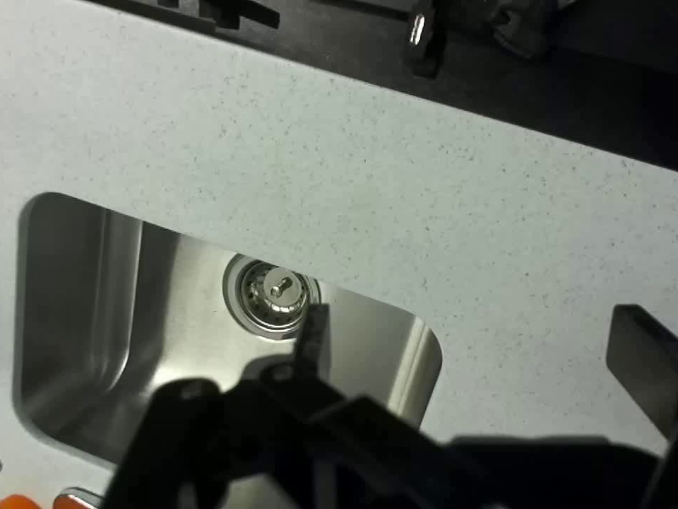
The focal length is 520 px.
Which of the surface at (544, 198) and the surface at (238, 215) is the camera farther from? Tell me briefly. The surface at (238, 215) is further away.
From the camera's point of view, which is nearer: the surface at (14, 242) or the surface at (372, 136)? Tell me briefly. I'd say the surface at (372, 136).
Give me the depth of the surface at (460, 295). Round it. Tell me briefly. Estimated at 0.37 meters.
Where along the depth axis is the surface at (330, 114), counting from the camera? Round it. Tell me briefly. Roughly 0.36 meters from the viewpoint.
